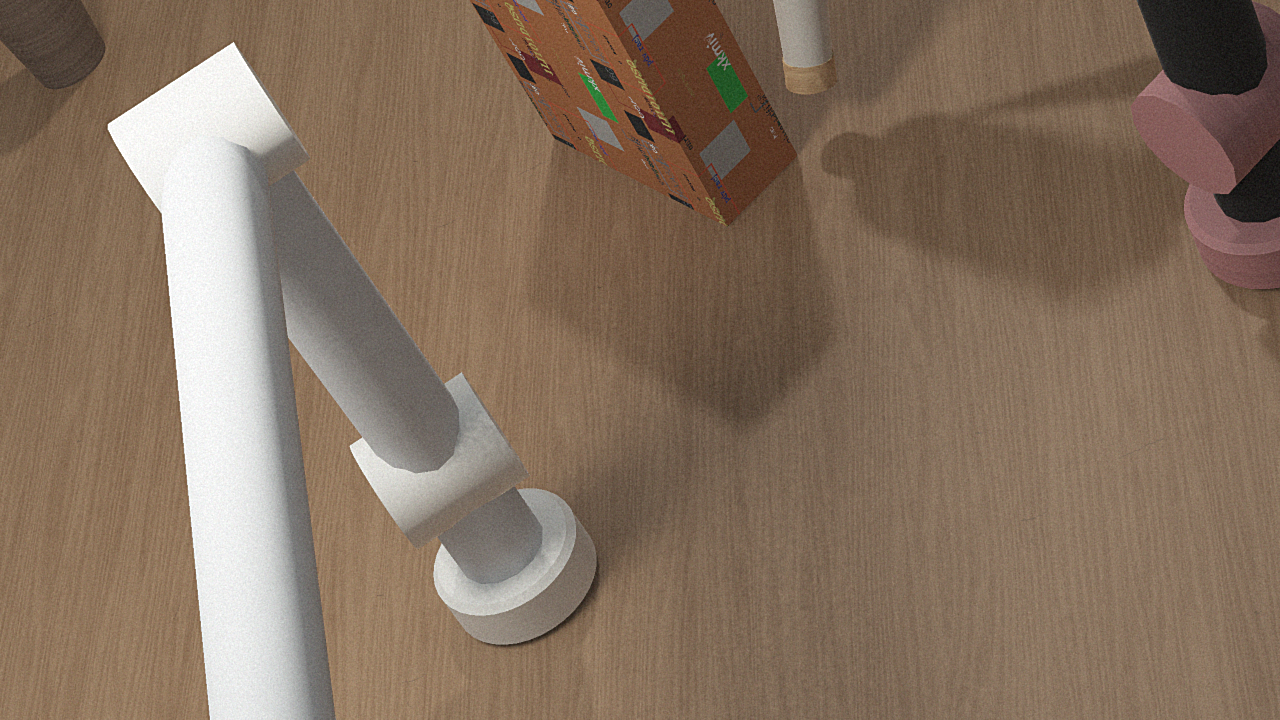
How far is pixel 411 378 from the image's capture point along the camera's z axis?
1619mm

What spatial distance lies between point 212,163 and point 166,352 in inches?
22.56

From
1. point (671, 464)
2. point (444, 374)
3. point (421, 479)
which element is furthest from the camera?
point (444, 374)

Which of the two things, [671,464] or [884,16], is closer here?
[671,464]

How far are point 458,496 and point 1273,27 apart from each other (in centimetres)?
47.5

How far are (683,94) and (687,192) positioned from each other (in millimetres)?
84

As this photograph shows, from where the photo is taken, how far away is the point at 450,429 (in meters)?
1.652

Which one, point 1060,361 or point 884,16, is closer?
point 1060,361

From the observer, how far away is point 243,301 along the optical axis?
4.632 ft

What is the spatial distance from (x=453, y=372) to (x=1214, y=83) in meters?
0.517

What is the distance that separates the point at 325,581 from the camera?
1.829 metres

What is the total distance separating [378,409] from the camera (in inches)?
63.71

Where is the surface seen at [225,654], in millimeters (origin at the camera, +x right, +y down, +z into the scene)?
(-166, 118, 1297)

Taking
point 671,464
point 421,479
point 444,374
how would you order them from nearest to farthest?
point 421,479
point 671,464
point 444,374

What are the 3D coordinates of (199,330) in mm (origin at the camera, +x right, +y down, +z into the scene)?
(-191, -13, 1404)

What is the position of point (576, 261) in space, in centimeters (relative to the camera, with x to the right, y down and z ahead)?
(-3.8, -5.8, 192.0)

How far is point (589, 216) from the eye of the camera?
1.941 meters

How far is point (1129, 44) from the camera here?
184.7 centimetres

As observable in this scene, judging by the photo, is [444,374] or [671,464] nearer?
[671,464]

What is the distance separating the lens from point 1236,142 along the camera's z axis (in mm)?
1603

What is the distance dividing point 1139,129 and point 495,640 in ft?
1.427

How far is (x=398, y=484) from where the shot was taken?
5.435 feet

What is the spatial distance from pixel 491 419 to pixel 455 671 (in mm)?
158
